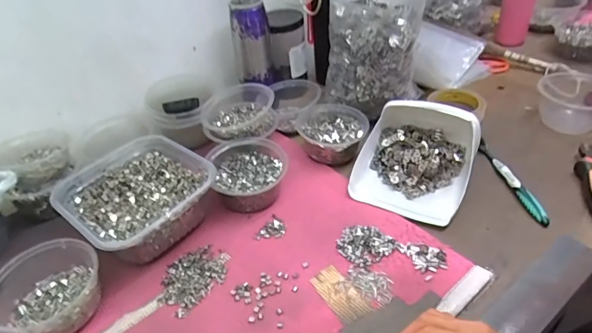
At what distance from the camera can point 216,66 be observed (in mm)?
776

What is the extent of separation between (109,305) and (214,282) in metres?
0.122

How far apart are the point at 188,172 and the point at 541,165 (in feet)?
1.714

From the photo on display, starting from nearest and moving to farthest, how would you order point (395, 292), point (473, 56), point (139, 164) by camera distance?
point (395, 292) < point (139, 164) < point (473, 56)

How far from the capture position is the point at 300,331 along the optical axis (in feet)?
1.455

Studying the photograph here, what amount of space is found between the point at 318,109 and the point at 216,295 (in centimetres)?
36.0

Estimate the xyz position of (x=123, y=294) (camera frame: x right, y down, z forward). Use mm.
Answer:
(-204, 152, 496)

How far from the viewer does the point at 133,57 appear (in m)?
0.686

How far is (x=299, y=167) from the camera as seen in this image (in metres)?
0.644

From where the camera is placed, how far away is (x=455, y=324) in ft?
1.255

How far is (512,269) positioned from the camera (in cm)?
48.9

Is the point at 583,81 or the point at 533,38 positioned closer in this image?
the point at 583,81

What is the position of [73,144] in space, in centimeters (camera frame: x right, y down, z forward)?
(-33.3, -3.3, 62.9)

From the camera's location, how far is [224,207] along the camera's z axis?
1.917ft

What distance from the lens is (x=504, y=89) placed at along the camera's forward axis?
79.9 centimetres

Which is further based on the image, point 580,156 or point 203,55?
point 203,55

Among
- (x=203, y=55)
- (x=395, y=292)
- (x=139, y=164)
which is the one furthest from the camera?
(x=203, y=55)

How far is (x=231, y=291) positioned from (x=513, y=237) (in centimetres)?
35.4

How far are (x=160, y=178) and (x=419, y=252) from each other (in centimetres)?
36.5

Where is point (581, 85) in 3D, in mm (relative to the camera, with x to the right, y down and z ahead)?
(497, -142, 730)

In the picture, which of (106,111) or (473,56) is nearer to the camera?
(106,111)

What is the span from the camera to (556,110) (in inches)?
28.27

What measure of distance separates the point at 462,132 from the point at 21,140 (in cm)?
66.1
